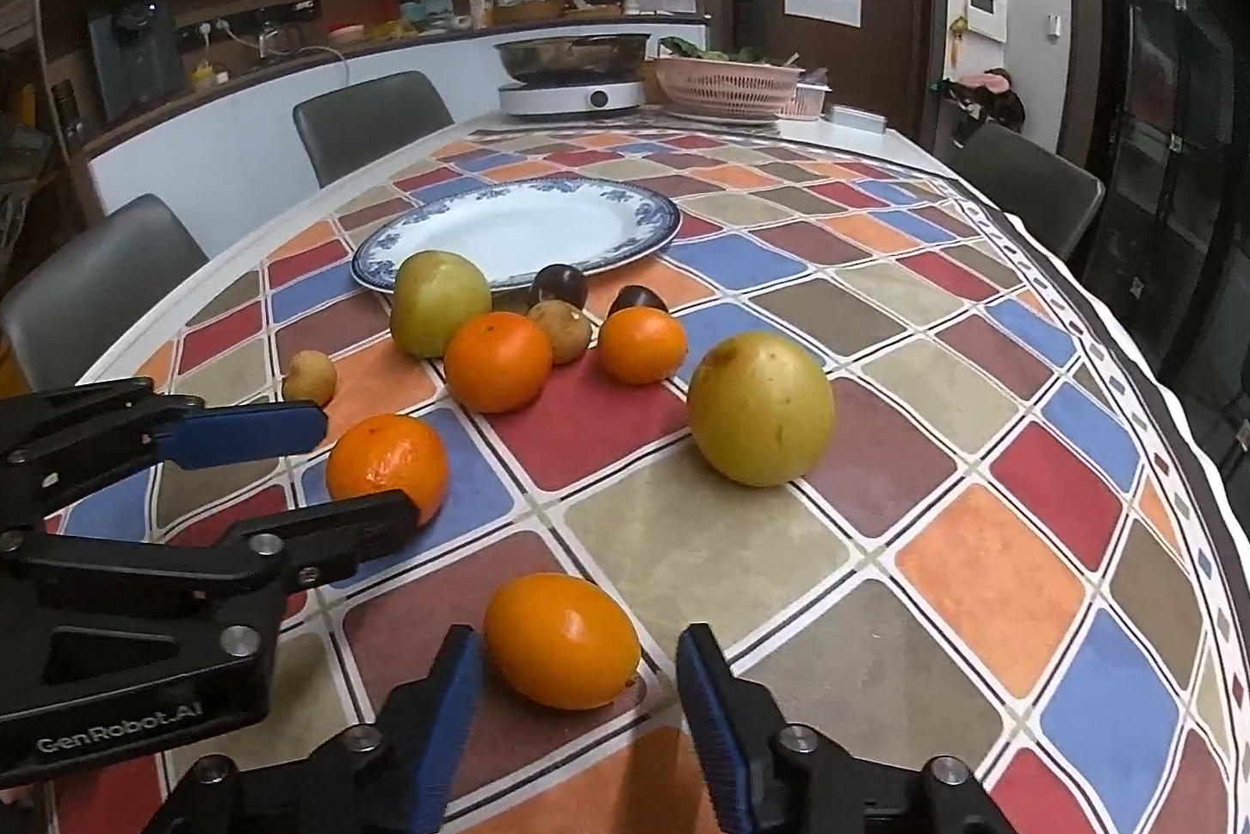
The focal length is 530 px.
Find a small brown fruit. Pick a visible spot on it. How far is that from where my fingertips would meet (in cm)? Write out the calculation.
Where the fingertips would meet: pixel (583, 642), depth: about 12.9 cm
Small brown fruit: pixel (559, 320), depth: about 20.7 cm
Ahead = object depth - fingertip depth = 20.7 - 12.9 = 7.8 cm
Right of the fingertips: about -0.9 cm
Down from the fingertips: about -10.8 cm
Total distance = sqrt(ahead^2 + right^2 + down^2) = sqrt(7.8^2 + (-0.9)^2 + (-10.8)^2) = 13.4 cm
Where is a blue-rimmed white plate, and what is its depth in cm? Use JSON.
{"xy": [510, 230], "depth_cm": 33.4}
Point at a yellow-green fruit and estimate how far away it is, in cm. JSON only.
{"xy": [759, 401], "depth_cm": 14.3}
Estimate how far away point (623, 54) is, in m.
0.61
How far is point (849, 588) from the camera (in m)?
0.14
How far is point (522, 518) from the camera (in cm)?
17.0
